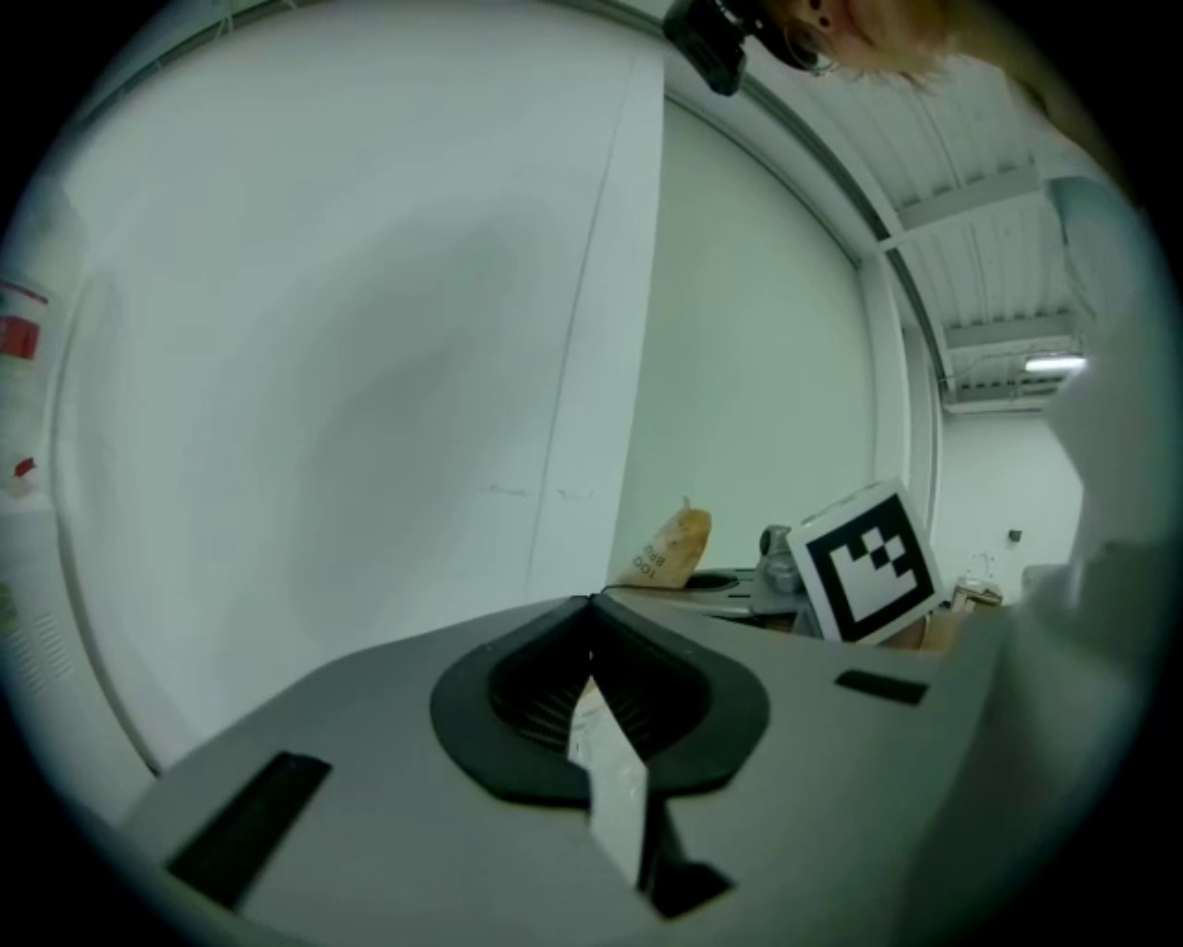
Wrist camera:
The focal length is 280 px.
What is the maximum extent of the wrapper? About 0.058 m, I think.
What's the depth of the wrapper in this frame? I'd say 0.156 m.
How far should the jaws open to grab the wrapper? I'd say 0.032 m.
